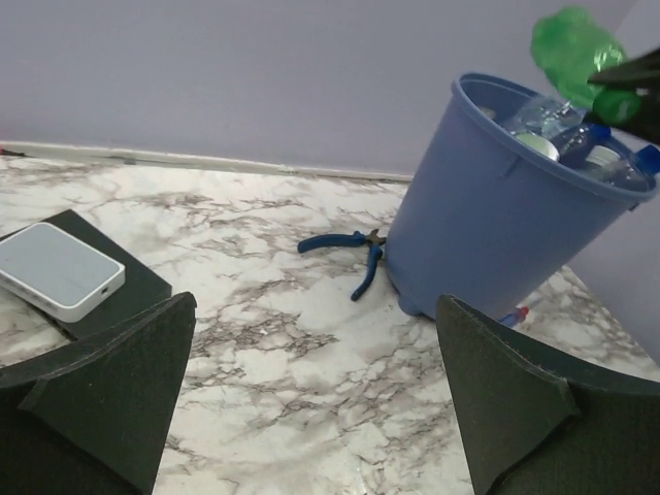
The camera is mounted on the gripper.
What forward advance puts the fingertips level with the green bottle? About 12.4 inches
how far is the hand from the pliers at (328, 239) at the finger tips About 17.5 inches
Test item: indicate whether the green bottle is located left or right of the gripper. Right
